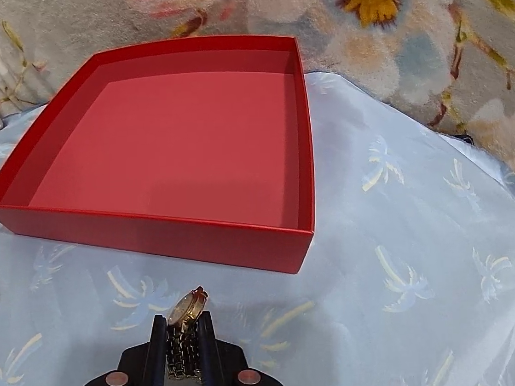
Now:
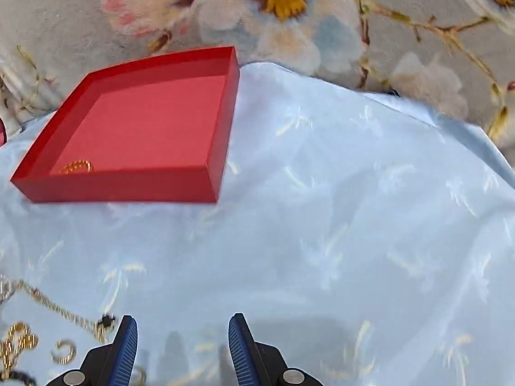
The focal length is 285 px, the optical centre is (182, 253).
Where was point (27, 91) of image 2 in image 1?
[12, 79]
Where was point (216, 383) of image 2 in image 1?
out of view
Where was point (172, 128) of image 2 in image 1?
[208, 153]
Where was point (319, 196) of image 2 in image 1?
[421, 302]
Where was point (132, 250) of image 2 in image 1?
hidden
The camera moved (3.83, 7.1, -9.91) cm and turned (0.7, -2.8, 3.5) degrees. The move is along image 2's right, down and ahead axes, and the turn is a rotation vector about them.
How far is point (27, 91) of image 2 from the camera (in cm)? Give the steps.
In image 1: (12, 79)
Lens distortion: too large to triangulate
Estimated depth ~ 50.2 cm
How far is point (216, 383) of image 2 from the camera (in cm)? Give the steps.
In image 1: out of view, so can't triangulate
Estimated depth ~ 15.2 cm
